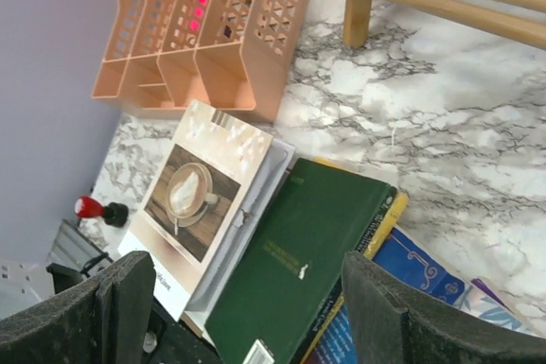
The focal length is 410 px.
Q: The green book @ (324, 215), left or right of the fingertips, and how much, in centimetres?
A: 6.3 cm right
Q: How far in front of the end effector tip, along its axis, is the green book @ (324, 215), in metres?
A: about 0.153 m
